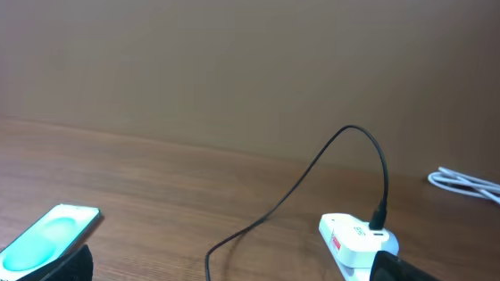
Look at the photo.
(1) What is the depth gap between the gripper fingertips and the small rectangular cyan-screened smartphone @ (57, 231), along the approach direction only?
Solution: Around 21.2 cm forward.
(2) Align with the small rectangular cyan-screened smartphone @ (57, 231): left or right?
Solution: Left!
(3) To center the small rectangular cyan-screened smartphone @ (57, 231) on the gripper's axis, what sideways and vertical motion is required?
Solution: You'd move 21.7 cm left and 15.9 cm down.
